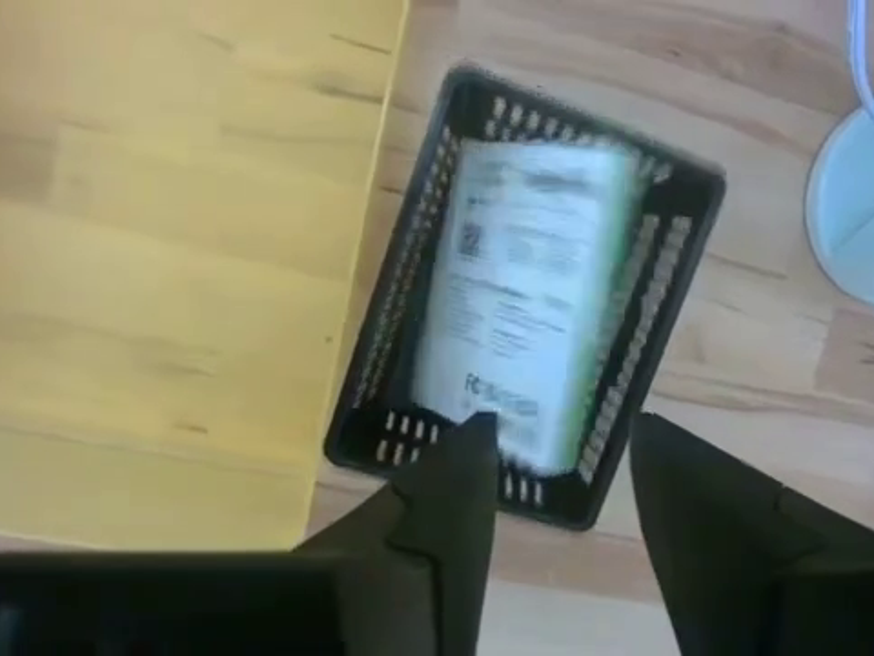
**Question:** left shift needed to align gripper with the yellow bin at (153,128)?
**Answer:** yes

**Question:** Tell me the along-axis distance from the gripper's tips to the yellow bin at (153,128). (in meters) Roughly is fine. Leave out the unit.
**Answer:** 0.17

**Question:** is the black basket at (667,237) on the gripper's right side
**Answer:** yes

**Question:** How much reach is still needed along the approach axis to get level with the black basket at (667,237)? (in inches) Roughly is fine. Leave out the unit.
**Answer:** 6

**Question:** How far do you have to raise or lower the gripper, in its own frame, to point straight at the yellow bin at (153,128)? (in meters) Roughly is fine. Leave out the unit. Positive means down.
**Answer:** -0.05

